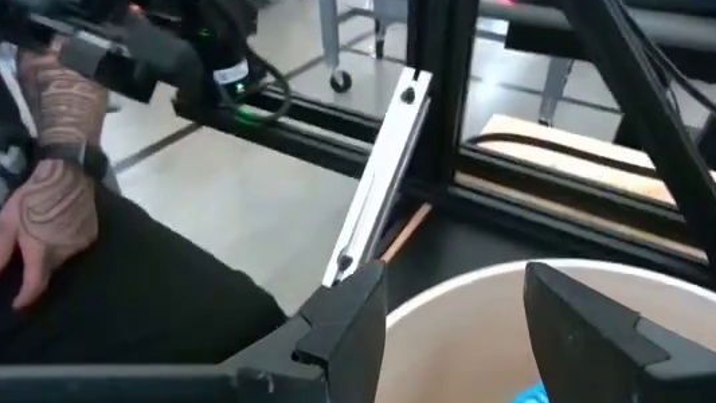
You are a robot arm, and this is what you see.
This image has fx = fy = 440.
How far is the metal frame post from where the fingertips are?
6.9 in
